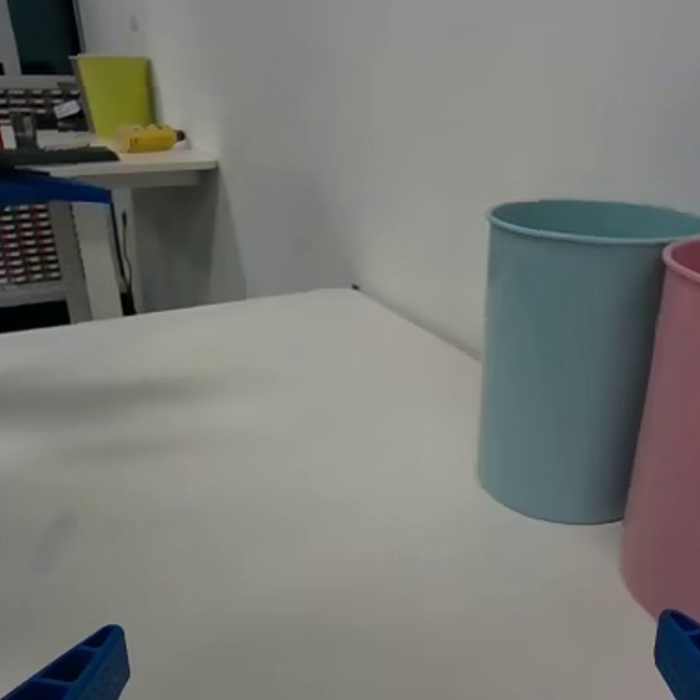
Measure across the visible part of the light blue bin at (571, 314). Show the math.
True span ≈ 26.4 cm
Edges: (587, 521), (600, 202)
Apparent span = √((600 − 587)² + (521 − 202)²) = 319 px
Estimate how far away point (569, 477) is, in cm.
53.4
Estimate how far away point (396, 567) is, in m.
0.507
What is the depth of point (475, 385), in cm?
79.9
